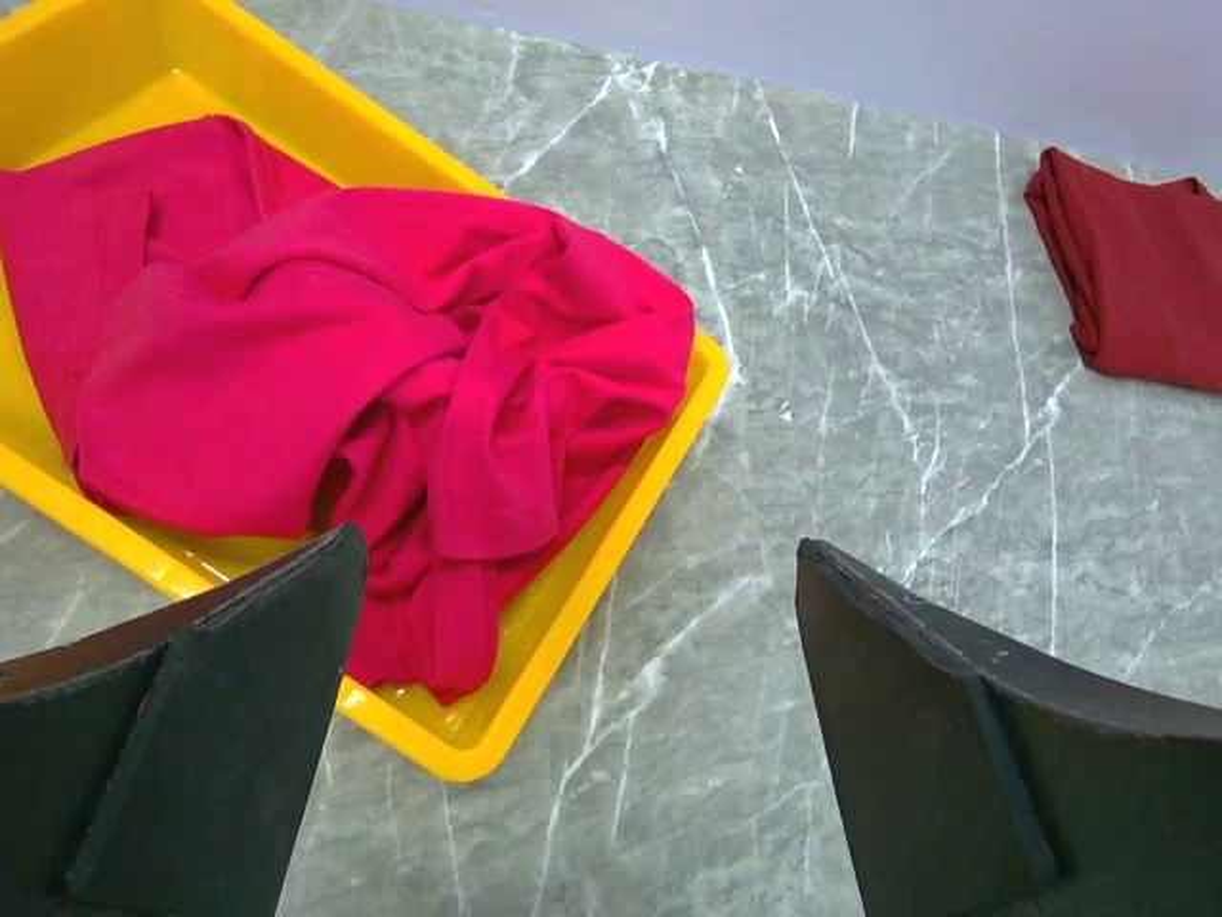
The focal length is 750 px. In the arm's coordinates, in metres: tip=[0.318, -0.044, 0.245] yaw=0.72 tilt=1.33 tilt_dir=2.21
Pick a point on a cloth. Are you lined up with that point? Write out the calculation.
Cloth: at (273, 352)
Spot straight below the gripper: (455, 685)
Error right in the image ≈ -0.091 m
Error up in the image ≈ 0.121 m
Image right, in the arm's axes = (cos(yaw), sin(yaw)) = (cos(0.72), sin(0.72)) = (0.752, 0.659)
Image up, in the arm's axes = (-sin(yaw), cos(yaw)) = (-0.659, 0.752)
Move = error right · image right + error up · image up = -0.091 · (0.752, 0.659) + 0.121 · (-0.659, 0.752) = (-0.148, 0.031) m
Target = tip + move = (0.318, -0.044) + (-0.148, 0.031) = (0.170, -0.013) m
Length of the move = √((-0.148)² + 0.031²) = 0.151 m
Lined up (within 0.02 m)? 0.151 ≥ 0.02, so no
